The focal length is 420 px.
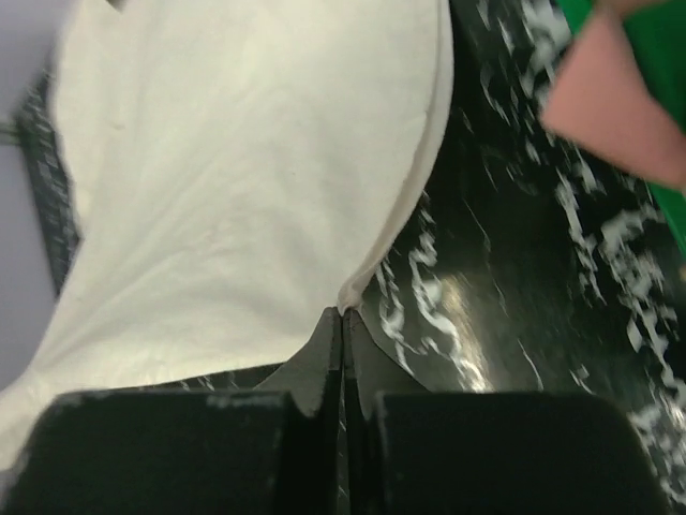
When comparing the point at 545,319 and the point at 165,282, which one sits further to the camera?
the point at 165,282

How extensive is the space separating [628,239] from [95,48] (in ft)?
2.151

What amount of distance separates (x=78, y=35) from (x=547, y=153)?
65.0cm

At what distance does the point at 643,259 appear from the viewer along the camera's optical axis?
0.257 metres

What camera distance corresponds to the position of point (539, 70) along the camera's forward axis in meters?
0.278

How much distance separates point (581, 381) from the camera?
0.285 m

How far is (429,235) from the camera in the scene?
13.21 inches

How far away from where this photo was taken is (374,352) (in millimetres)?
101

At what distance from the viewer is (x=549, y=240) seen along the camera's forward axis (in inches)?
11.27

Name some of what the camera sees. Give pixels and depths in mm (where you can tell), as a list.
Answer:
- hem (407,193)
- pink shirt (623,97): 202 mm

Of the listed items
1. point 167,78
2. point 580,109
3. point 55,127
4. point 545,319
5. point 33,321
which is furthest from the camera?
point 33,321

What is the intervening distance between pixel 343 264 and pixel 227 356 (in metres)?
0.150

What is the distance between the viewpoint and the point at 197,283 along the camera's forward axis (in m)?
0.394

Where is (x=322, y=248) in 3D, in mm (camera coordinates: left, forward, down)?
(19, 319, -10)

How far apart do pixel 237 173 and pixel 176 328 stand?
0.528ft

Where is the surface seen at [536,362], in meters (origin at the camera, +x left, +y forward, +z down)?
(-0.136, 0.300, 0.072)

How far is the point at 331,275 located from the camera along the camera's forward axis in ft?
1.022

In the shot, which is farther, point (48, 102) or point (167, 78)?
point (48, 102)
